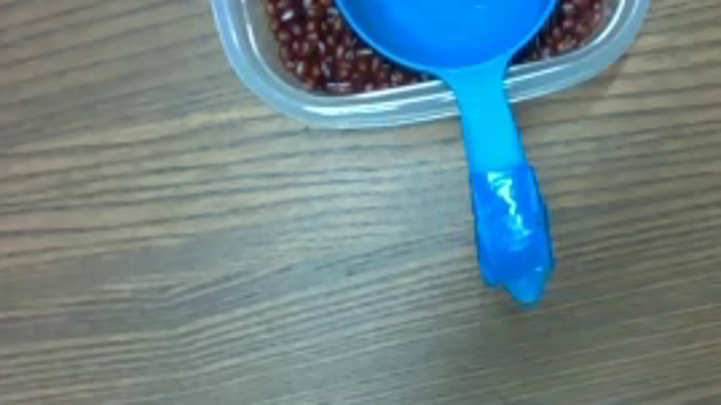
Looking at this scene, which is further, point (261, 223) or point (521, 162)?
point (261, 223)

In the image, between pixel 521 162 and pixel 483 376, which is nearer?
pixel 521 162

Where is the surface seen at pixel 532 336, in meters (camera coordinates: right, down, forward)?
(0.078, 0.061, 0.388)

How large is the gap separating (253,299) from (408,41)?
0.139 meters

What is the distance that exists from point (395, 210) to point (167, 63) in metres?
0.119

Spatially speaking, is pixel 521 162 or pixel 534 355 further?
pixel 534 355

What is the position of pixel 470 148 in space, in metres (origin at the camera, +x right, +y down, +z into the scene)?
(0.040, -0.019, 0.307)

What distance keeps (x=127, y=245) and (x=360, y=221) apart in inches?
4.10

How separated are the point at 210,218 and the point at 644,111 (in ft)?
0.657

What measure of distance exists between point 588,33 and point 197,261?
20.0 centimetres

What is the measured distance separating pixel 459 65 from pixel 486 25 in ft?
0.124

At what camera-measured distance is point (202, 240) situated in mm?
406

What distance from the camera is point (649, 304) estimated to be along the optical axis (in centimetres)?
38.0

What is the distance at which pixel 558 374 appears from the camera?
0.387 metres

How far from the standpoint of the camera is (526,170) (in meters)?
0.302

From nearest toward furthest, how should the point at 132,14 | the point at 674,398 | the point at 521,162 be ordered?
1. the point at 521,162
2. the point at 674,398
3. the point at 132,14

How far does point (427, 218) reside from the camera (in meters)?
0.392

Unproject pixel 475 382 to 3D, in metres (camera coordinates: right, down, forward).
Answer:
(0.053, 0.082, 0.392)

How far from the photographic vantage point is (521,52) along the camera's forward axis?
0.324 meters

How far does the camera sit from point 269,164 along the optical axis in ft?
1.314

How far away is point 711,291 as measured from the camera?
0.376 metres

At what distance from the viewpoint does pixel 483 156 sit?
303mm

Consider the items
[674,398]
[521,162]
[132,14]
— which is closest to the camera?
[521,162]
